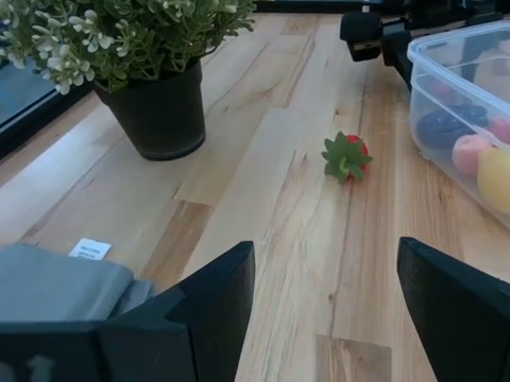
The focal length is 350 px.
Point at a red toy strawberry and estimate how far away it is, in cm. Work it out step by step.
Location: (346, 154)
Endpoints: (327, 148), (365, 167)
Apparent span = √((365 − 327)² + (167 − 148)²) = 42 px
True span ≈ 3.3 cm
Depth = focal length × true span ÷ apparent span = 350 × 3.3 ÷ 42 = 27.5 cm
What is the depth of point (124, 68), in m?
0.201
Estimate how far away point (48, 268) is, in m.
0.202
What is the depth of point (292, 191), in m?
0.271
